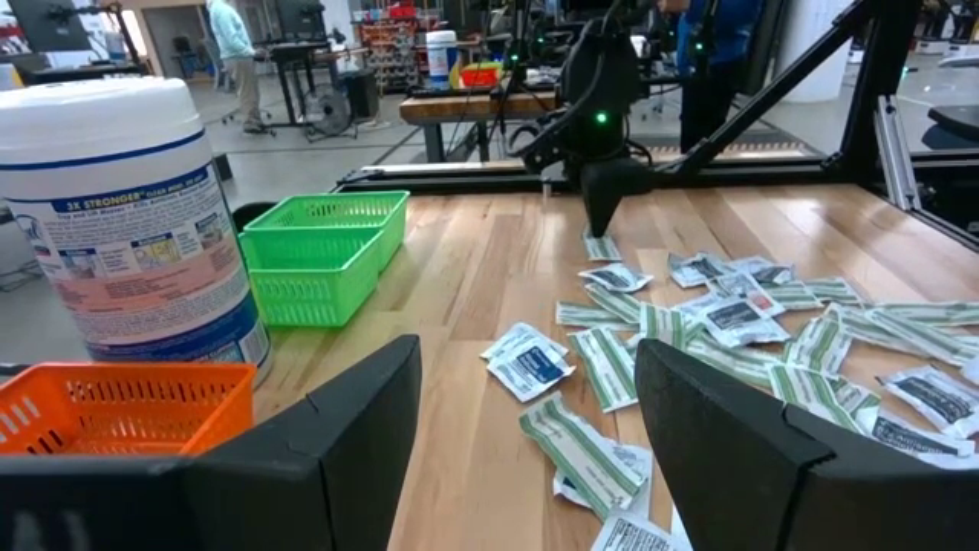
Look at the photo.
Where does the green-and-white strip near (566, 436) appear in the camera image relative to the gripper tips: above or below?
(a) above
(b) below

b

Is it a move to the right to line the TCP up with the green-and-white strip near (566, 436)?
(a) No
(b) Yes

b

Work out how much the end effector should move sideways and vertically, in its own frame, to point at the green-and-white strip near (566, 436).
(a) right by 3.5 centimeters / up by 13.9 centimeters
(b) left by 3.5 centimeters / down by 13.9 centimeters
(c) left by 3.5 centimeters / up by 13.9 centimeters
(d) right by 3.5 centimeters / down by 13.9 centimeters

d

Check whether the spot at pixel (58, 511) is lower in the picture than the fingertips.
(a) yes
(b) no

a

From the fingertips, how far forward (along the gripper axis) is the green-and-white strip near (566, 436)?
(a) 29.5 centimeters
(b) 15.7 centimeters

b

